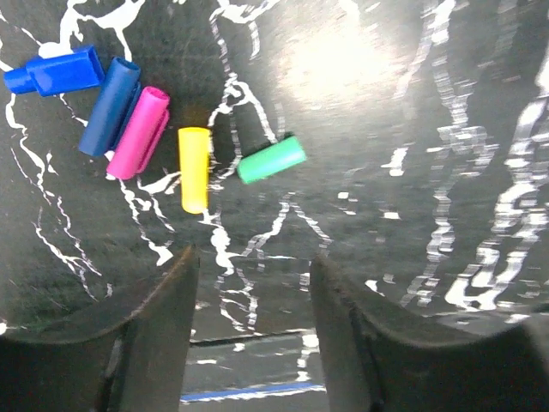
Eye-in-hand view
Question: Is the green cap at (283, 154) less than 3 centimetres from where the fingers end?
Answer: No.

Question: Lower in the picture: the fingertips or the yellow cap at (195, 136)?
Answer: The fingertips are lower in the picture.

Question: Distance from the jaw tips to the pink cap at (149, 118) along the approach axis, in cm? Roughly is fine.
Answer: That'd be 4 centimetres.

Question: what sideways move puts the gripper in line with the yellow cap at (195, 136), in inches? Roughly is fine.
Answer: Close to 1 inch left.

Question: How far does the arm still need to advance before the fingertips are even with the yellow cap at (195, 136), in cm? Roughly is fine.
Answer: About 4 centimetres, forward only.

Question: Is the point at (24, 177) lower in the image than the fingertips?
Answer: No.

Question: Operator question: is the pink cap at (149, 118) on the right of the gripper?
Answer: No.

